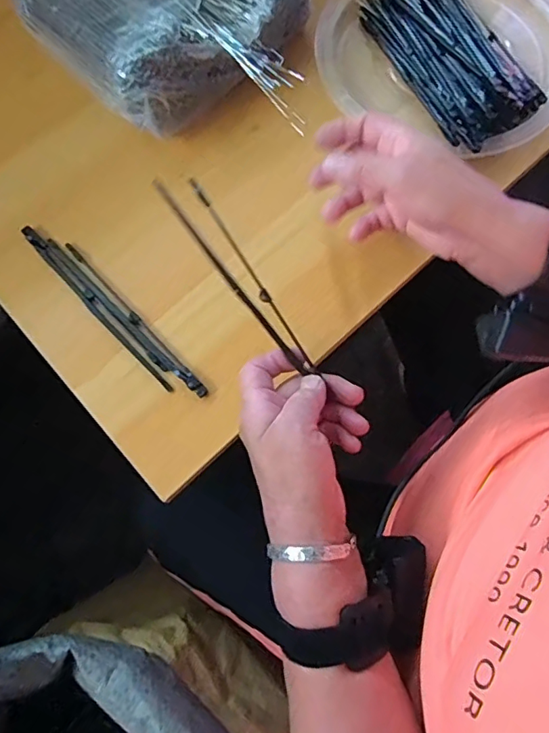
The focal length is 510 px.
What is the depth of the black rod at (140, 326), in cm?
40.1
